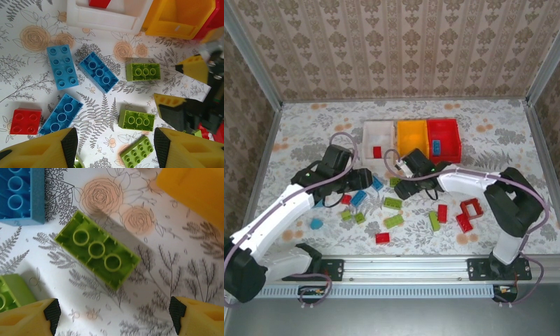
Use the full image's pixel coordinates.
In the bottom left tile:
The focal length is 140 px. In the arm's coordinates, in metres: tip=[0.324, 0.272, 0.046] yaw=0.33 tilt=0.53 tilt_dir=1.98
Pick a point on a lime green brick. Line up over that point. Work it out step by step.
Lime green brick: at (98, 254)
Going straight down, the gripper lands at: (115, 294)
Error right in the image ≈ -0.013 m
Error up in the image ≈ 0.035 m
Image right, in the arm's axes = (cos(yaw), sin(yaw)) = (cos(0.33), sin(0.33)) = (0.946, 0.324)
Image up, in the arm's axes = (-sin(yaw), cos(yaw)) = (-0.324, 0.946)
Move = error right * image right + error up * image up = -0.013 * (0.946, 0.324) + 0.035 * (-0.324, 0.946) = (-0.024, 0.029) m
Goal = tip + move = (0.324, 0.272) + (-0.024, 0.029) = (0.300, 0.301) m
Distance to move = sqrt((-0.024)^2 + 0.029^2) = 0.038 m
Lined up already (within 0.02 m)? 0.038 >= 0.02, so no
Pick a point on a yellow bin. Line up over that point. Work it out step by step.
Yellow bin: at (196, 192)
Going straight down, the gripper lands at: (115, 294)
Error right in the image ≈ 0.057 m
Error up in the image ≈ 0.074 m
Image right, in the arm's axes = (cos(yaw), sin(yaw)) = (cos(0.33), sin(0.33)) = (0.946, 0.324)
Image up, in the arm's axes = (-sin(yaw), cos(yaw)) = (-0.324, 0.946)
Move = error right * image right + error up * image up = 0.057 * (0.946, 0.324) + 0.074 * (-0.324, 0.946) = (0.030, 0.088) m
Goal = tip + move = (0.324, 0.272) + (0.030, 0.088) = (0.354, 0.360) m
Distance to move = sqrt(0.030^2 + 0.088^2) = 0.093 m
Lined up already (within 0.02 m)? 0.093 >= 0.02, so no
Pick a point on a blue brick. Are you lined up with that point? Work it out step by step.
Blue brick: at (21, 196)
Going straight down, the gripper lands at: (115, 294)
Error right in the image ≈ -0.077 m
Error up in the image ≈ 0.086 m
Image right, in the arm's axes = (cos(yaw), sin(yaw)) = (cos(0.33), sin(0.33)) = (0.946, 0.324)
Image up, in the arm's axes = (-sin(yaw), cos(yaw)) = (-0.324, 0.946)
Move = error right * image right + error up * image up = -0.077 * (0.946, 0.324) + 0.086 * (-0.324, 0.946) = (-0.101, 0.056) m
Goal = tip + move = (0.324, 0.272) + (-0.101, 0.056) = (0.223, 0.328) m
Distance to move = sqrt((-0.101)^2 + 0.056^2) = 0.115 m
Lined up (within 0.02 m)? 0.115 >= 0.02, so no
